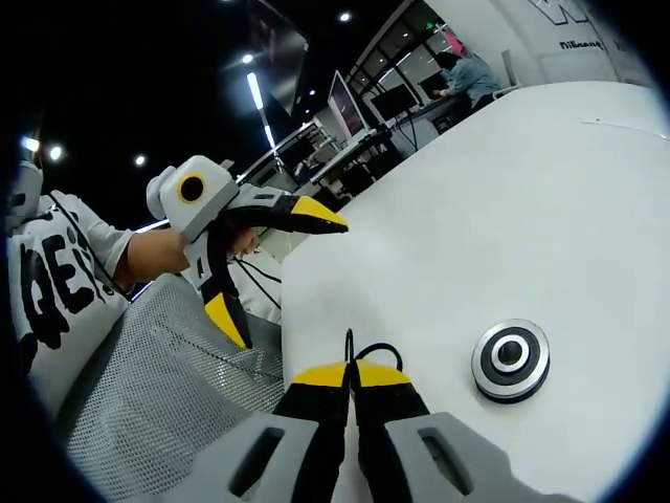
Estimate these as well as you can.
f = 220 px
**Question:** How far is pixel x=355, y=115 from where the picture was taken, in metres? Number only.
**Answer:** 0.61

**Question:** For this photo, is pixel x=195, y=391 or the bare metal wheel at x=510, y=359 closer to the camera?
**Answer:** bare metal wheel at x=510, y=359

**Question:** Tell me which of pixel x=287, y=428 and pixel x=496, y=129 sits nearer to the lens.
**Answer:** pixel x=287, y=428

**Question:** How far into the scene is pixel x=445, y=335, counting from the camera, in metres? Number only.
**Answer:** 0.13

